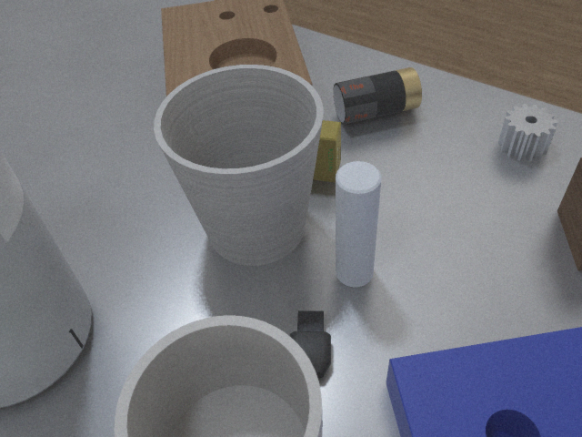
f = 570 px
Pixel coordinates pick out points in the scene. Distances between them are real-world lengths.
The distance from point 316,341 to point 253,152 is 4 inches.
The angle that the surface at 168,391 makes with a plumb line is 3°.
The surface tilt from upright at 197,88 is 9°.
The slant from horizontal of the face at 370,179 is 0°.
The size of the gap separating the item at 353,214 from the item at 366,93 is 4 inches.
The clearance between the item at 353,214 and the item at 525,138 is 5 inches.
